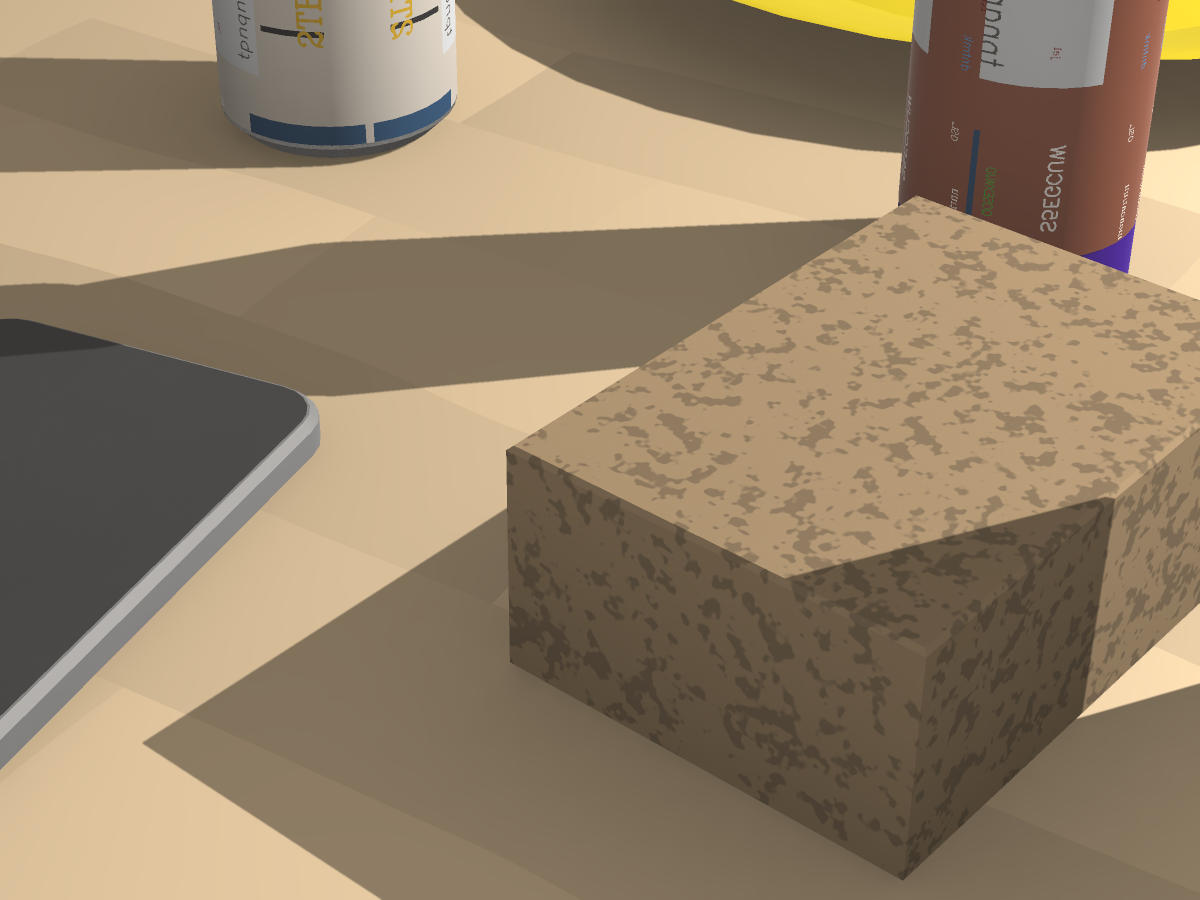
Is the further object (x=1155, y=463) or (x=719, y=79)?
(x=719, y=79)

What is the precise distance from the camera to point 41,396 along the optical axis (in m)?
0.429

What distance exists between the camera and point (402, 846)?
345 mm

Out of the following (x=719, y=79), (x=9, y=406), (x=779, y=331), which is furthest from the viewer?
(x=719, y=79)

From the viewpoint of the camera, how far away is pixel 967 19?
43.9 centimetres

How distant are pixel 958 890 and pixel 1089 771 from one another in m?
0.034

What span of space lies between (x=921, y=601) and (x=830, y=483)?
30mm

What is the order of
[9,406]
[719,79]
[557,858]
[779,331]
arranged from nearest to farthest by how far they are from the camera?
[557,858], [779,331], [9,406], [719,79]

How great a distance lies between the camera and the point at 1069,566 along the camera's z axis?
1.127ft

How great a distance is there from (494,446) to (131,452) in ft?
0.211

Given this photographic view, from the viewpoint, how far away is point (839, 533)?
13.33 inches

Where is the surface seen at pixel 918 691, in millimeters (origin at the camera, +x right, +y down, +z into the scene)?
(42, 32, 320)

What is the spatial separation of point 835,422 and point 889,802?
0.061 m

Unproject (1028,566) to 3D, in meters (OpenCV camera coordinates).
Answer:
(0.059, 0.016, 0.333)

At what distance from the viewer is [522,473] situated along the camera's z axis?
35.7cm

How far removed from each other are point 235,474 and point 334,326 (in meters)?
0.065

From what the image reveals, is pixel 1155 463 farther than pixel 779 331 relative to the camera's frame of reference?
No

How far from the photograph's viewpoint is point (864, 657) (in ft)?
1.065

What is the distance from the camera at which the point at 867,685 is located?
0.327m

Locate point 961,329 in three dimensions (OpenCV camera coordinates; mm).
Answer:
(58, -19, 385)

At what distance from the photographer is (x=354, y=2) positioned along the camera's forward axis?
0.503m

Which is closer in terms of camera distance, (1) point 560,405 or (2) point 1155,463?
(2) point 1155,463

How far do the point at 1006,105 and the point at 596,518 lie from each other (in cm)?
14.1
